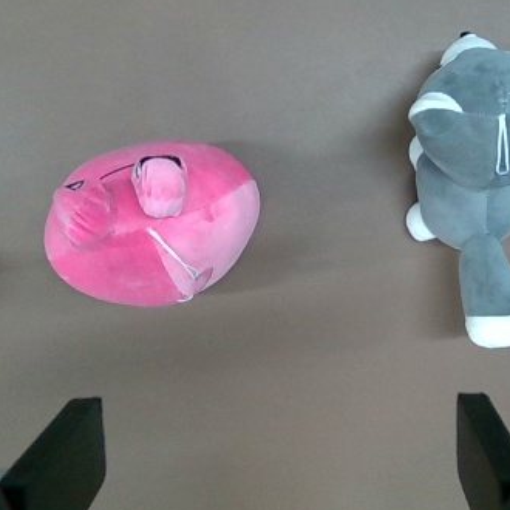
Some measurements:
- Grasp planning: width of the pink toy at (150, 223)? Tell me briefly.
- Roughly 0.174 meters.
- What's the depth of the pink toy at (150, 223) in this frame? Tell me briefly.
- Maybe 0.462 meters.
